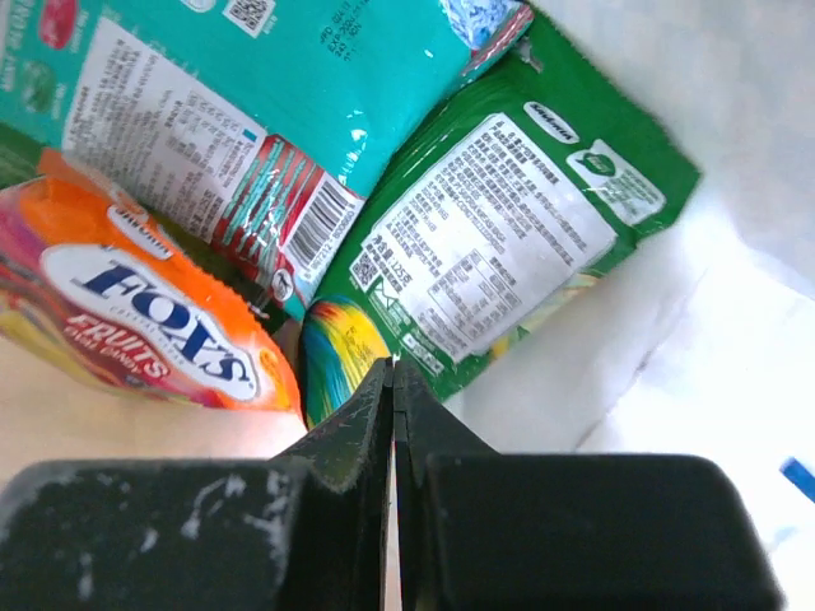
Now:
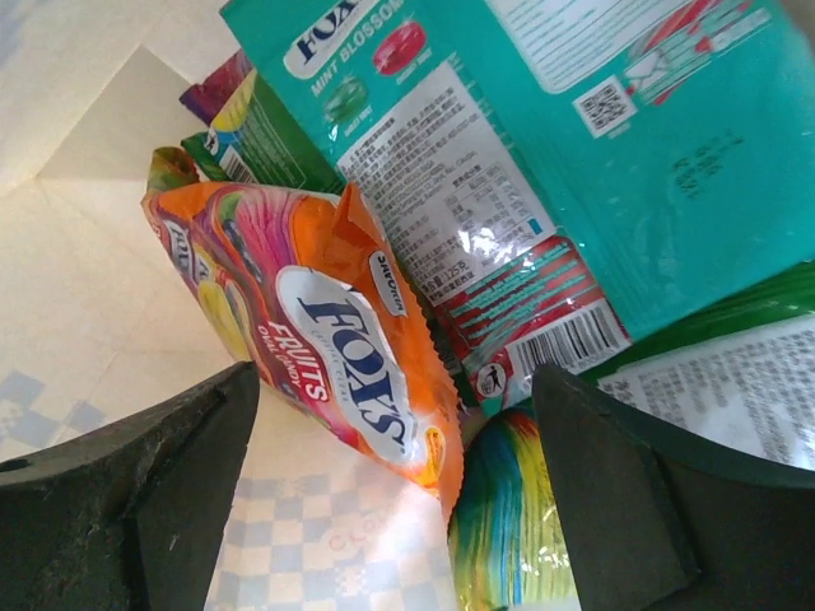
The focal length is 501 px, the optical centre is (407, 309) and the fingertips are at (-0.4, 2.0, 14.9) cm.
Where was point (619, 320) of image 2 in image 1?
[343, 184]
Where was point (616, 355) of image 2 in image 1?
[359, 215]
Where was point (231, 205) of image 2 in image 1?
out of view
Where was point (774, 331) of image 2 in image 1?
[464, 144]
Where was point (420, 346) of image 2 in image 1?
[204, 279]
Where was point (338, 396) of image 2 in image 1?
[174, 363]
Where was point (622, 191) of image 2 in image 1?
[295, 75]
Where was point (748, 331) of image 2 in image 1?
[447, 153]
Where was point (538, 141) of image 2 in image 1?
[214, 60]
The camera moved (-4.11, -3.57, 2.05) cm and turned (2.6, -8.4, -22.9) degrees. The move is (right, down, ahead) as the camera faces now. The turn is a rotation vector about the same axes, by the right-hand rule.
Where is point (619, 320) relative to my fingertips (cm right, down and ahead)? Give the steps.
Same point in image 1: (343, 184)
Lens distortion: small
Corrected for the turn = (343, 184) rotated by (-2.6, 8.4, 22.9) degrees = (464, 207)
Parallax in x = 464 − 619 = -155 px
Pixels from centre = 464 − 407 = 57 px
Depth = (focal length × move right − pixels from centre × move ahead) / parallax = (501 × (-4.11) − 57 × 2.05) / (-155) = (-2059.11 − 116.85) / (-155) = -2175.96 / (-155) = 14.0 cm
Right of the camera = (x − centre x) × depth / focal length = (619 − 407) × 14.0 / 501 = 5.9 cm
Down from the camera = (y − centre y) × depth / focal length = (320 − 309) × 14.0 / 501 = 0.3 cm
From the fingertips = (right, down, depth) − fingertips = (5.9, 0.3, 14.0) − (-0.4, 2.0, 14.9) = (6.3, -1.7, -0.9) cm
Is that point where the fingertips would close? no
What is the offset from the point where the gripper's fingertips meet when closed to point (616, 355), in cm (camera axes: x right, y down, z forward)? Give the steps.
Same point in image 1: (359, 215)
Lens distortion: small
Corrected for the turn = (359, 215) rotated by (-2.6, 8.4, 22.9) degrees = (466, 241)
Parallax in x = 466 − 616 = -150 px
Pixels from centre = 466 − 407 = 59 px
Depth = (focal length × move right − pixels from centre × move ahead) / parallax = (501 × (-4.11) − 59 × 2.05) / (-150) = (-2059.11 − 120.95) / (-150) = -2180.06 / (-150) = 14.5 cm
Right of the camera = (x − centre x) × depth / focal length = (616 − 407) × 14.5 / 501 = 6.0 cm
Down from the camera = (y − centre y) × depth / focal length = (355 − 309) × 14.5 / 501 = 1.3 cm
From the fingertips = (right, down, depth) − fingertips = (6.0, 1.3, 14.5) − (-0.4, 2.0, 14.9) = (6.4, -0.7, -0.4) cm
Is that point where the fingertips would close? no
